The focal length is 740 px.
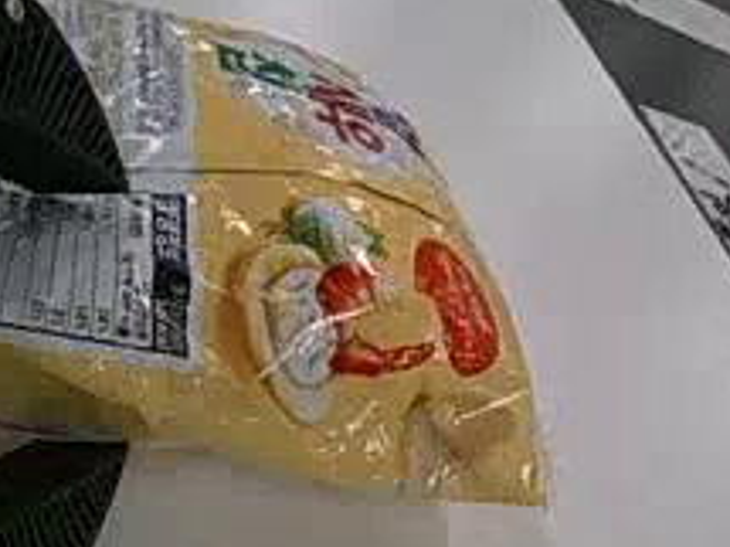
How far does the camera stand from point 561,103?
499 mm

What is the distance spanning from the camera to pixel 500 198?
0.391 meters

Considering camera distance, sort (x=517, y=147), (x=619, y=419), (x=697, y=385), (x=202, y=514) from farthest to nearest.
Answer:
(x=517, y=147) > (x=697, y=385) > (x=619, y=419) > (x=202, y=514)

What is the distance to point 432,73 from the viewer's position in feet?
1.463

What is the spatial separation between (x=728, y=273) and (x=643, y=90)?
2.674 meters

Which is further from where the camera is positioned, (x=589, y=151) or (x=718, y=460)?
(x=589, y=151)

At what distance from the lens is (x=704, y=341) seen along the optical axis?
392 mm

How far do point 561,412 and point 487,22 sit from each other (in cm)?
32.6

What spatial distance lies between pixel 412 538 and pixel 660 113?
2896mm

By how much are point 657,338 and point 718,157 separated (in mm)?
2757

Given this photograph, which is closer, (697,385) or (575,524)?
(575,524)

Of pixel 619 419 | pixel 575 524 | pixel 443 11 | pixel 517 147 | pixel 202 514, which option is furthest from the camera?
pixel 443 11

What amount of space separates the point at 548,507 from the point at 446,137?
0.697 feet

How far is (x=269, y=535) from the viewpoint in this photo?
0.216 metres

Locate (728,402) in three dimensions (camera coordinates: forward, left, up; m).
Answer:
(0.366, -0.182, -0.065)

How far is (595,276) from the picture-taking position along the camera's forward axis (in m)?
0.384

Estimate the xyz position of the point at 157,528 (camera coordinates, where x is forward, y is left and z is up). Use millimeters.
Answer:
(205, 59, -72)

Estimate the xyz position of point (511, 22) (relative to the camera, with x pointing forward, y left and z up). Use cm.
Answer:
(55.0, -10.7, 18.4)

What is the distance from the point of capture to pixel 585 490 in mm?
283

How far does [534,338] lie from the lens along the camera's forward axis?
1.080 feet

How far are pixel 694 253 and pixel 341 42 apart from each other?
246 mm

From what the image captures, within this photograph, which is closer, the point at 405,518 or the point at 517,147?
the point at 405,518

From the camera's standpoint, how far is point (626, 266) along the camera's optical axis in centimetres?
40.4
